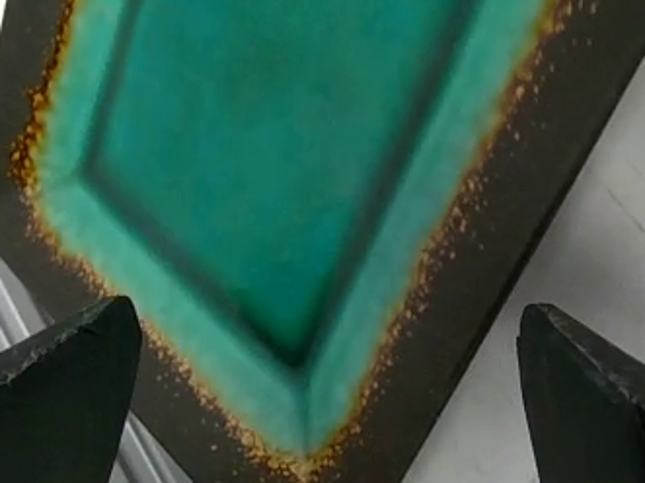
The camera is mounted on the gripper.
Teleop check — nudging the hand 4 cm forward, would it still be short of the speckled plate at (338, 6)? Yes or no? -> yes
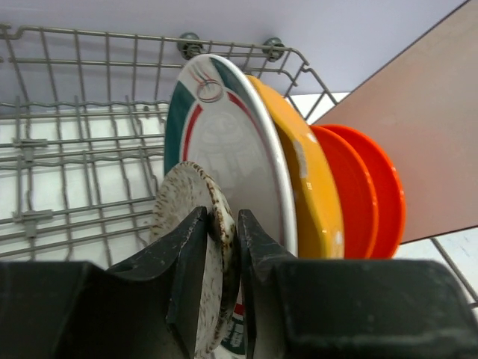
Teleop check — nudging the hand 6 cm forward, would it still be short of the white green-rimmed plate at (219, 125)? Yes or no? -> yes
